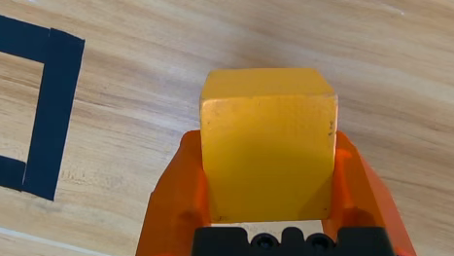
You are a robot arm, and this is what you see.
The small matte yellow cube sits 10.7 cm from the camera.
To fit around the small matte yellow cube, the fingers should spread 3.8 cm.
